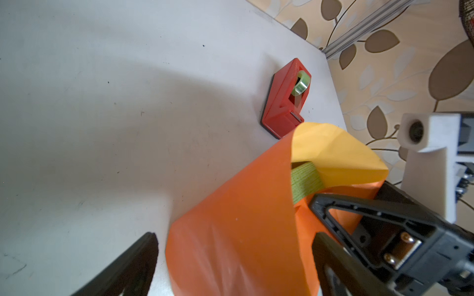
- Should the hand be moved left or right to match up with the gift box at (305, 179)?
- right
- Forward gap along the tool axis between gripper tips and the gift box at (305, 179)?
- ~2.5 inches
